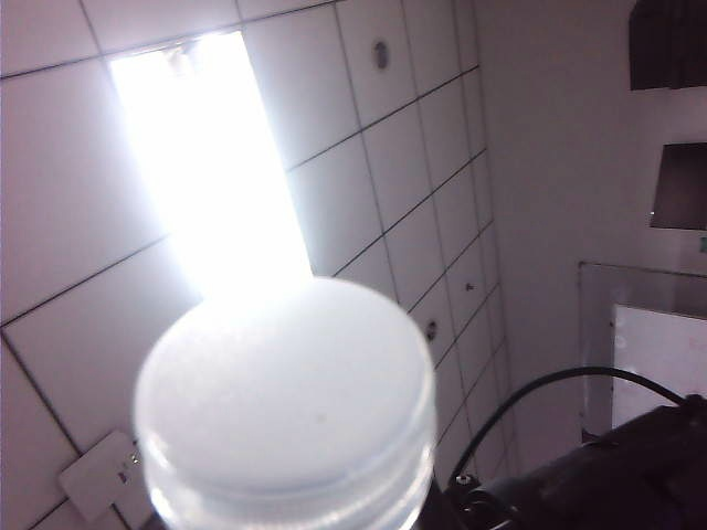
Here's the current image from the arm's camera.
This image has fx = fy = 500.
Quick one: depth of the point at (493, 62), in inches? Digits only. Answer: 134.1
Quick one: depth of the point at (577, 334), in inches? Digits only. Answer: 148.6
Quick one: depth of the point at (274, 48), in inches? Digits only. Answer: 84.3
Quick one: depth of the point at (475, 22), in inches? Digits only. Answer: 134.9
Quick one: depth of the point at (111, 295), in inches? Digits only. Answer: 64.5
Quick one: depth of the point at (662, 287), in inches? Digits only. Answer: 128.1
